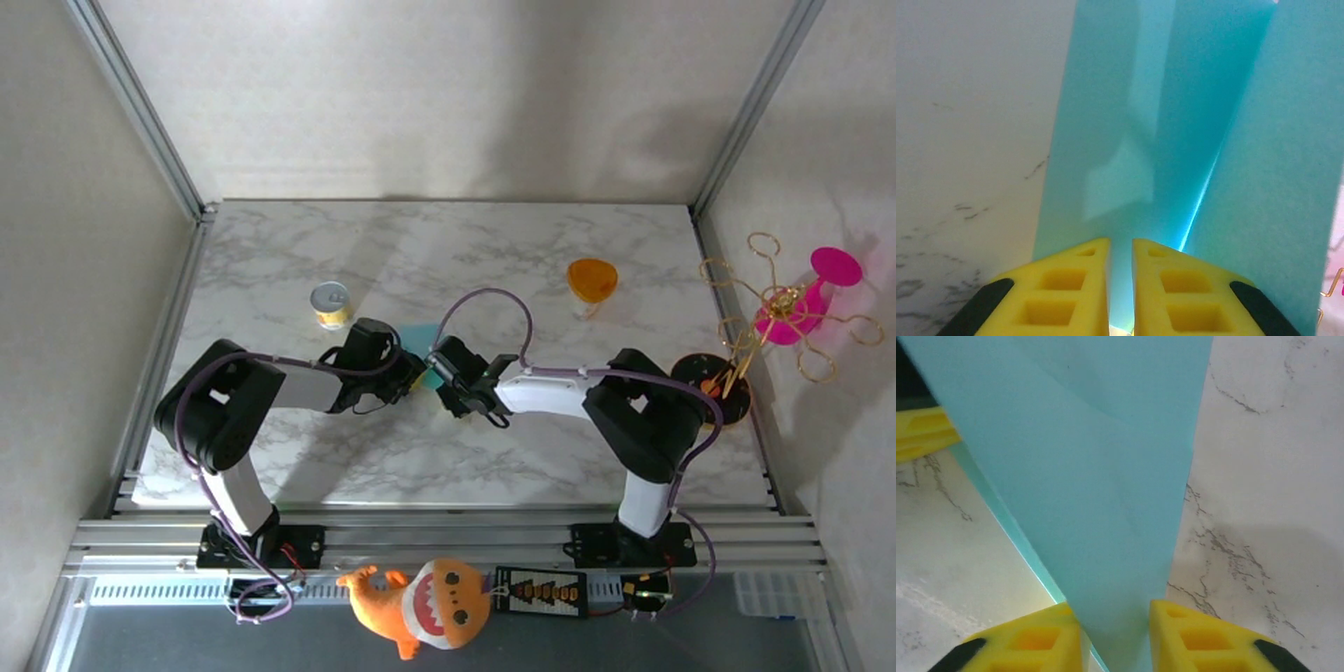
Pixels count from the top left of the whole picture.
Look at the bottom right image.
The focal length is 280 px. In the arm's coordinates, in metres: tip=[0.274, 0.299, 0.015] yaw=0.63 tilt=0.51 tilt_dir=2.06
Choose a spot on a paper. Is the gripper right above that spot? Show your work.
Paper: at (1093, 461)
Spot straight below the gripper: (1121, 612)
Offset right in the picture ≈ -0.010 m
Offset up in the picture ≈ 0.051 m
Picture right, in the arm's axes = (cos(yaw), sin(yaw)) = (cos(0.63), sin(0.63)) = (0.808, 0.589)
Picture up, in the arm's axes = (-sin(yaw), cos(yaw)) = (-0.589, 0.808)
Move = offset right × picture right + offset up × picture up = -0.010 × (0.808, 0.589) + 0.051 × (-0.589, 0.808) = (-0.038, 0.035) m
New position = tip + move = (0.274, 0.299) + (-0.038, 0.035) = (0.236, 0.334) m
Length of the move = √((-0.038)² + 0.035²) = 0.052 m
Lined up (within 0.02 m)? 0.052 ≥ 0.02, so no
